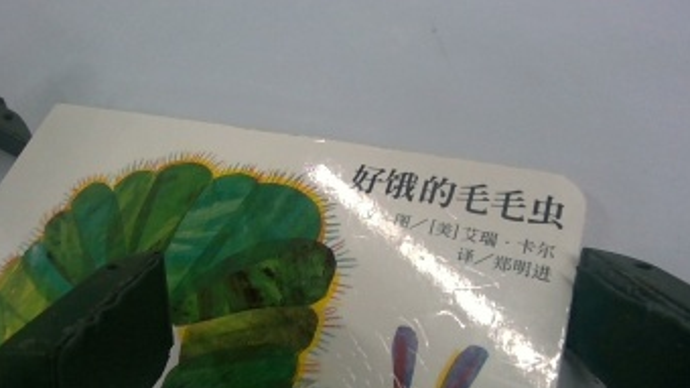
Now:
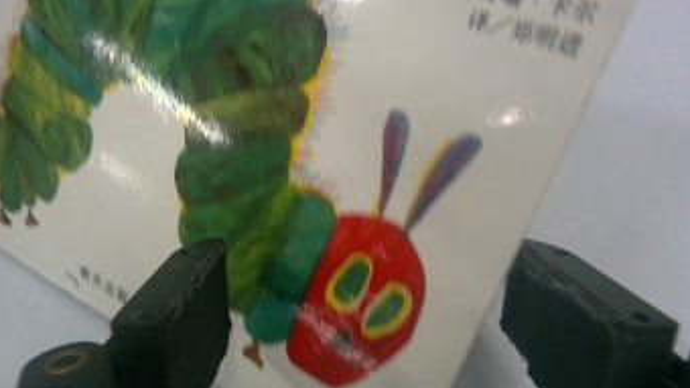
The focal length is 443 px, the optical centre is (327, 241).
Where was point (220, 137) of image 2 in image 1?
moved
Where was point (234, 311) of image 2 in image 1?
out of view
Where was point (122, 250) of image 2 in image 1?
out of view
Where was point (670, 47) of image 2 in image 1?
out of view
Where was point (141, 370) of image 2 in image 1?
on the gripper
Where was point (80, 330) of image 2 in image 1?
out of view
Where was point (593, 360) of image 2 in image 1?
on the gripper
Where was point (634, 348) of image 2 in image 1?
on the gripper
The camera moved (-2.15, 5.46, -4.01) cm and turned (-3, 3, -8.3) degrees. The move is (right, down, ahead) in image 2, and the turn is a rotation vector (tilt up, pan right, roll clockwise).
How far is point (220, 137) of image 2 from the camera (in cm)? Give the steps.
Match in image 1: it moved, so can't triangulate
Depth by eye: about 9.3 cm
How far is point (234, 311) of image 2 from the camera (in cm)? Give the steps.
Match in image 1: out of view, so can't triangulate
Depth by eye: about 10.0 cm
